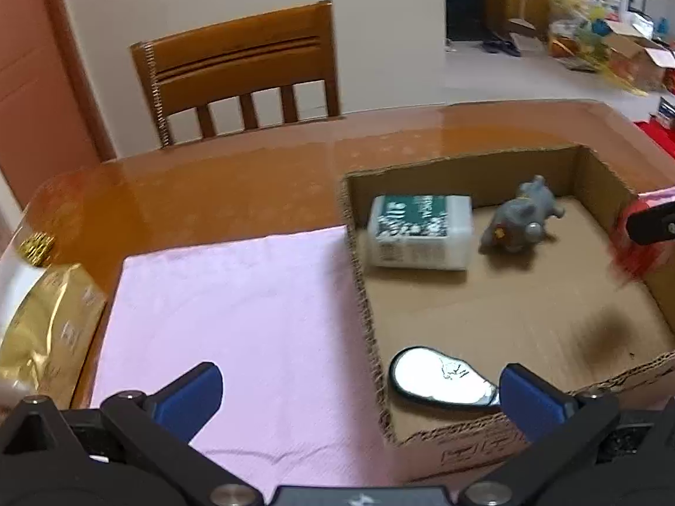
If this photo were flipped vertically, which side would the cardboard box near 552,310 be on, left or right?
Right.
Between saying the cardboard box near 552,310 is on the photo's right and saying it is on the photo's left, which is the mistake, the first or the second?
The second.
